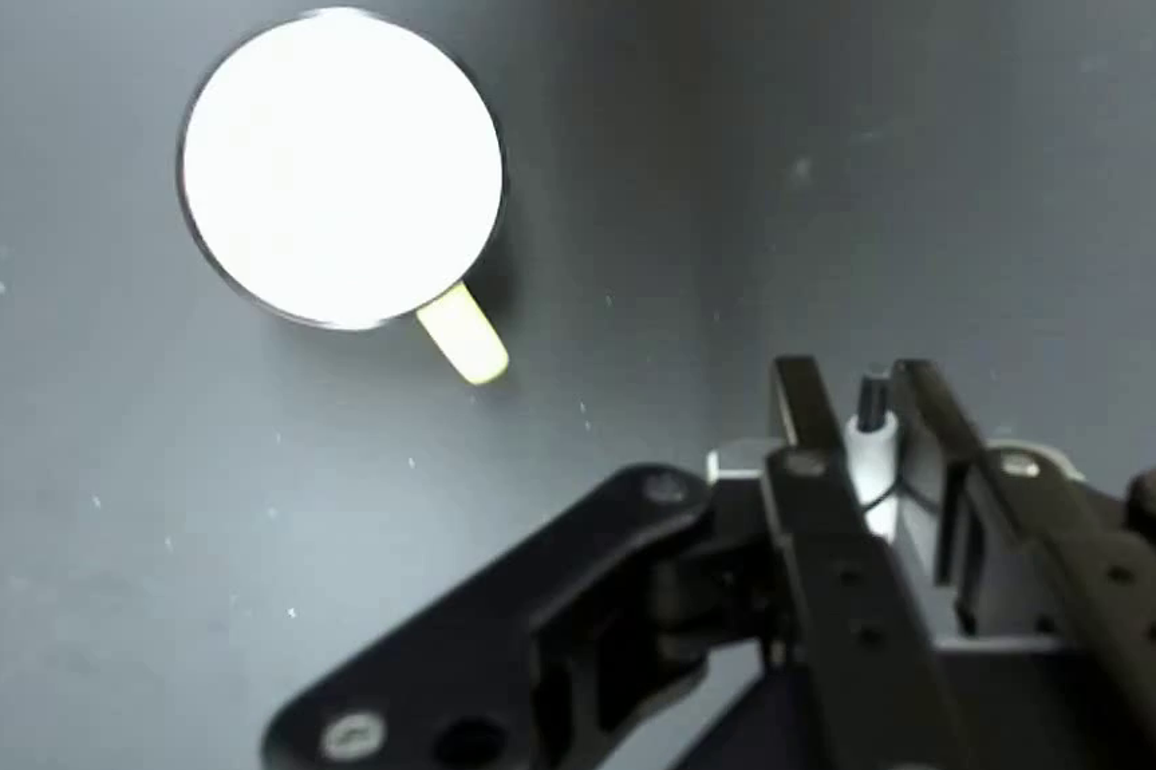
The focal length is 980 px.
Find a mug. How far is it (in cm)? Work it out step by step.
Pixel: (342, 170)
Edges: (186, 116), (497, 225)
Size in the image = sqrt((497 - 186)**2 + (225 - 116)**2) = 330 px
Actual size ~ 9.5 cm
Depth = focal length * actual size / size in the image = 980 * 9.5 / 330 = 28.2 cm
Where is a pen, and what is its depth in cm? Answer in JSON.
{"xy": [872, 454], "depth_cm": 15.9}
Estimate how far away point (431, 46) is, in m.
0.301
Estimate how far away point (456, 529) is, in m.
0.389
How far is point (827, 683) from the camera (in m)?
0.081
